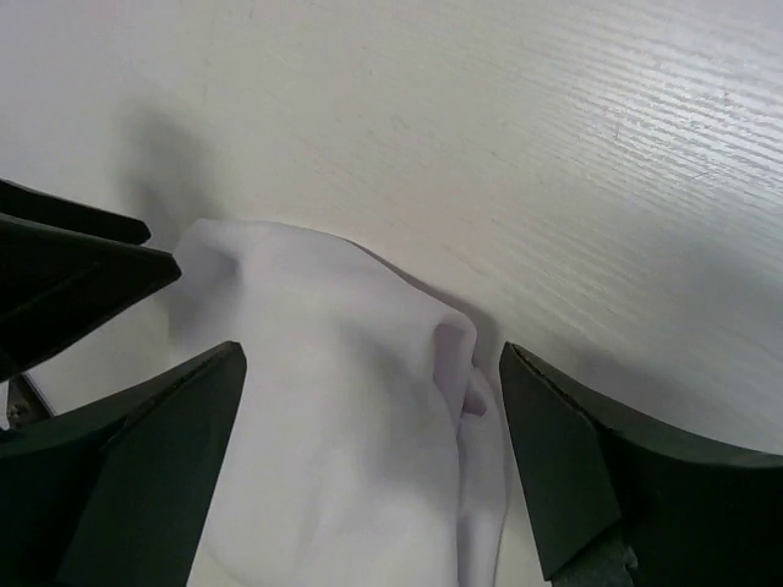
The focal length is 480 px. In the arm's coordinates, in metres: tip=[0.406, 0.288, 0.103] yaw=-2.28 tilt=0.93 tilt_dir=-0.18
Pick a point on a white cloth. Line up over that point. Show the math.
White cloth: pixel (362, 471)
Where the gripper would land: (478, 320)
Offset right in the image: about -0.058 m
Offset up in the image: about -0.086 m
Image right, in the arm's axes = (cos(yaw), sin(yaw)) = (cos(-2.28), sin(-2.28)) = (-0.651, -0.759)
Image up, in the arm's axes = (-sin(yaw), cos(yaw)) = (0.759, -0.651)
Move = offset right * image right + offset up * image up = -0.058 * (-0.651, -0.759) + (-0.086) * (0.759, -0.651) = (-0.028, 0.100) m
Target = tip + move = (0.406, 0.288) + (-0.028, 0.100) = (0.378, 0.388) m
Length of the move = sqrt((-0.028)^2 + 0.100^2) = 0.104 m
Already lined up (within 0.02 m)? 0.104 >= 0.02, so no
